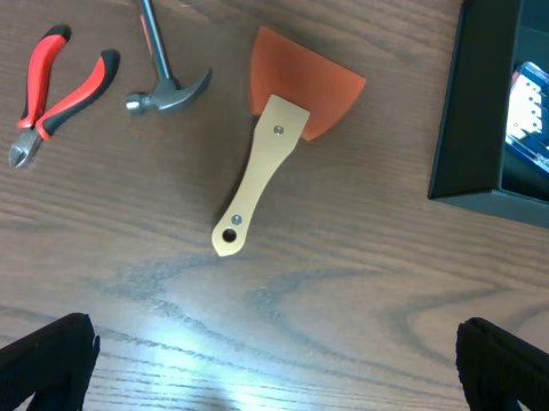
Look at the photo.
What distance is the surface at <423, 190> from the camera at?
31.1 centimetres
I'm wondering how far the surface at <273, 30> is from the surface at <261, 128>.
9.0 centimetres
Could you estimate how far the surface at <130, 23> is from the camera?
29.2 centimetres
